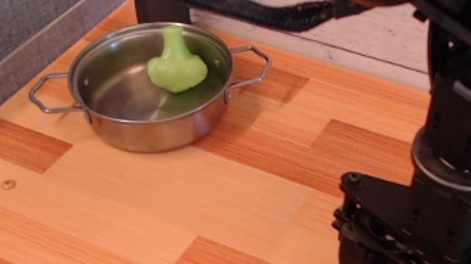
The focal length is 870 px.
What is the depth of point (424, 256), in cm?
34.7
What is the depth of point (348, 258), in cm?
38.1
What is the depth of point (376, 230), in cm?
37.8
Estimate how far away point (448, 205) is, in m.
0.327
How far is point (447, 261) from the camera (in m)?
0.343
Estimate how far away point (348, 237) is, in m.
0.373
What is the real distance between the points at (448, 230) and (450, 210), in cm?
1.0
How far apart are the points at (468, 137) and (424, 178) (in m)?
0.024
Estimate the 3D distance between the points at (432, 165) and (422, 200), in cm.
2.3
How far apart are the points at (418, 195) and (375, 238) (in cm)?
4.6
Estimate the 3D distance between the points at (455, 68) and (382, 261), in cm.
11.9
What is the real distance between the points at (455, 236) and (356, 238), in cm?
5.3
